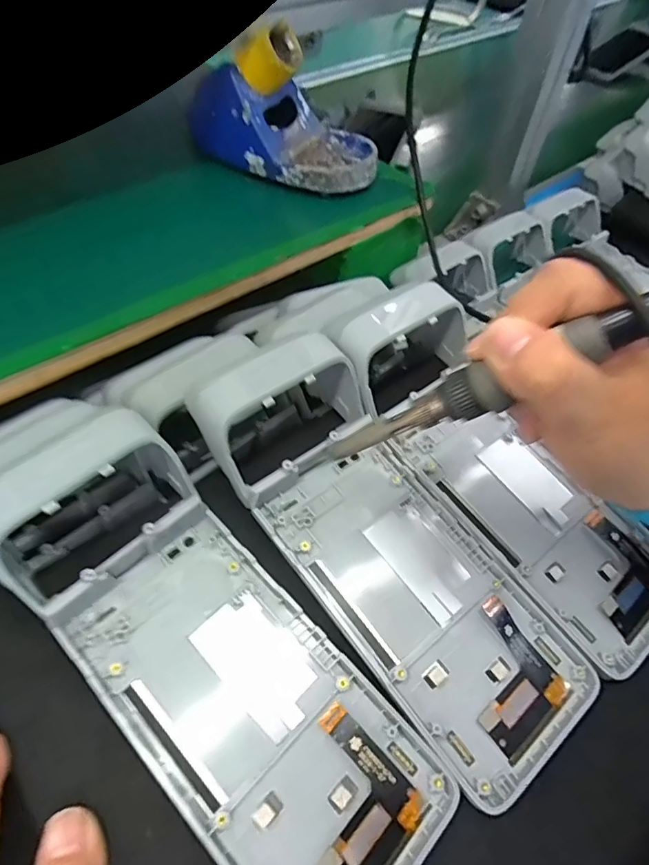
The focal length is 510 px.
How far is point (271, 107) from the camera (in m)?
0.350
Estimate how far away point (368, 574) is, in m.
0.221
